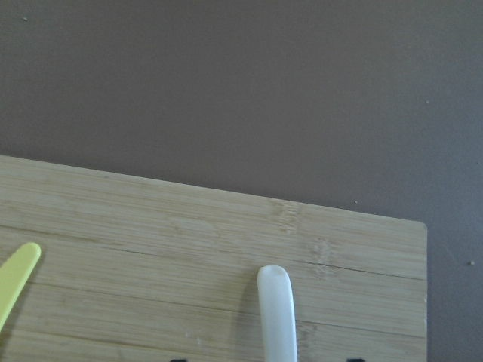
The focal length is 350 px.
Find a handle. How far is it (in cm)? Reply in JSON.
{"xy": [275, 298], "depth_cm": 17.5}
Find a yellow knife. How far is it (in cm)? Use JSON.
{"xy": [16, 271], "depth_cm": 17.3}
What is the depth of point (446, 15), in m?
0.27
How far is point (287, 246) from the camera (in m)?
0.20
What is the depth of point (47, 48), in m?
0.23
